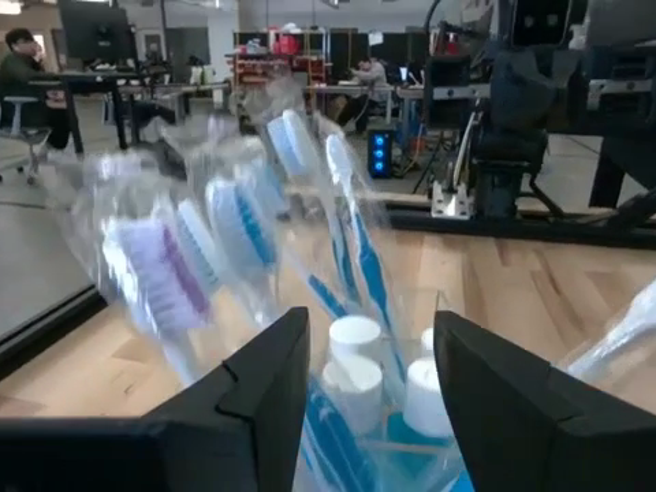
**Question:** nearer the camera? point (610,99) or point (4,412)
**Answer:** point (4,412)

**Question:** How far does point (563,112) lie from the point of view of this shot? (Unit: m)
**Answer:** 0.377 metres

**Question:** i need the depth for point (274,380)
(Unit: m)
**Answer:** 0.070 metres

**Question:** Find the real distance, not the image one, between point (563,112) and point (274,380). (Unit: m)
**Answer:** 0.397 metres

**Question:** What's the z-distance of point (596,100) from the camera? (Unit: m)
**Answer:** 0.372 metres

